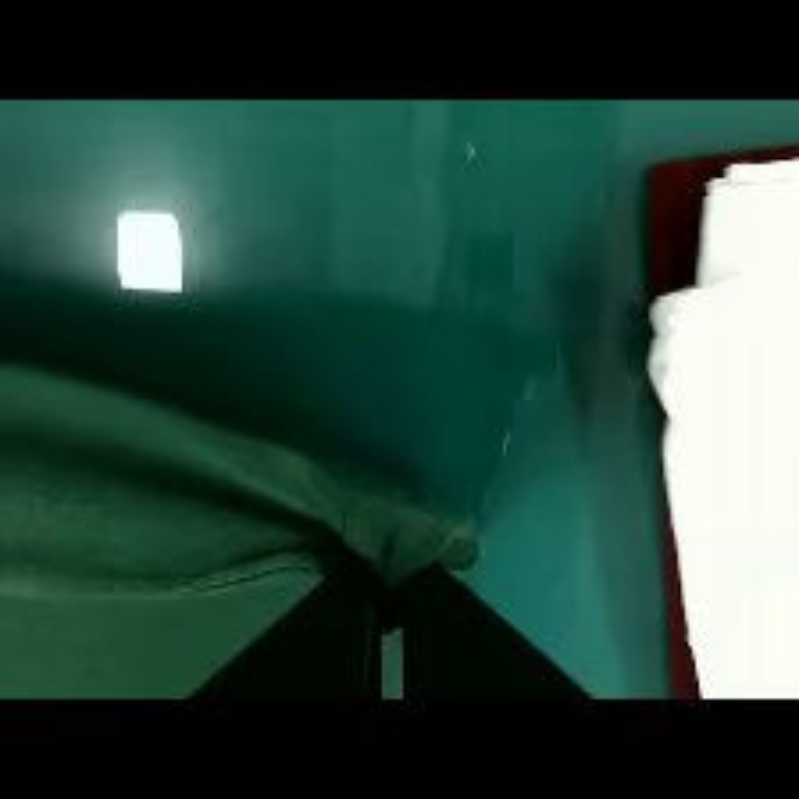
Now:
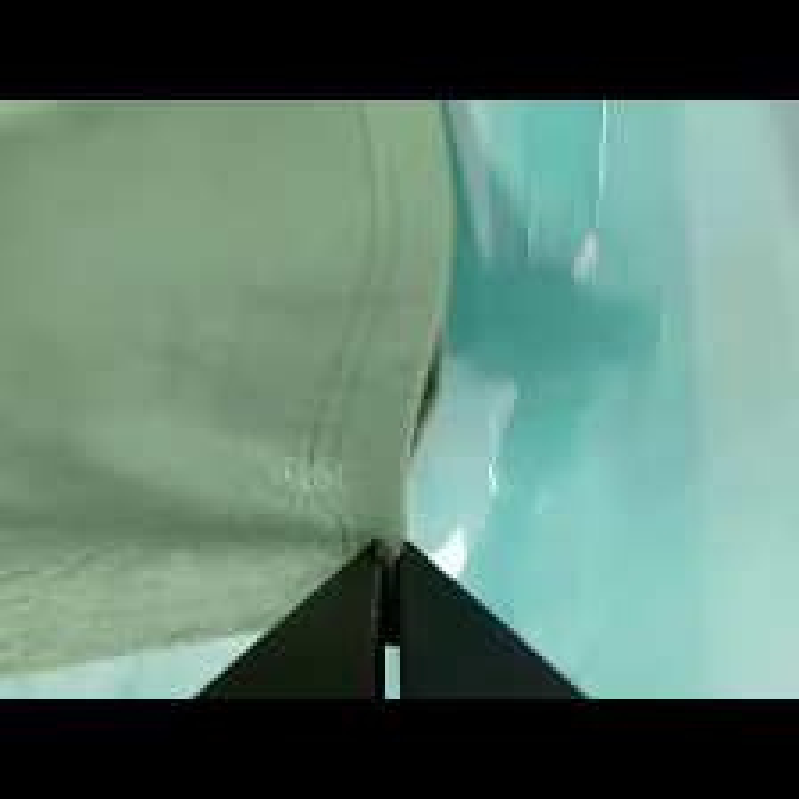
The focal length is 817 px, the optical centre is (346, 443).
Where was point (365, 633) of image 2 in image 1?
on the gripper
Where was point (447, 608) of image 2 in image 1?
on the gripper
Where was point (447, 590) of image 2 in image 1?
on the gripper
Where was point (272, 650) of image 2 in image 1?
on the gripper
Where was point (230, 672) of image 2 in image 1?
on the gripper
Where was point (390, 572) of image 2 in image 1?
on the gripper
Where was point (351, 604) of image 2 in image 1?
on the gripper
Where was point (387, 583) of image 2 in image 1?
on the gripper
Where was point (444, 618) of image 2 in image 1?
on the gripper
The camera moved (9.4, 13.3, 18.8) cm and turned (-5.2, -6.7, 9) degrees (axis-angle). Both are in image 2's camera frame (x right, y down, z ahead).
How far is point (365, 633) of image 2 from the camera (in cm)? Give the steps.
Same point in image 1: it moves with the camera, so can't triangulate
Estimated depth ≈ 12.4 cm
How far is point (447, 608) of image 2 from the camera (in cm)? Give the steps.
Same point in image 1: it moves with the camera, so can't triangulate
Estimated depth ≈ 13.1 cm
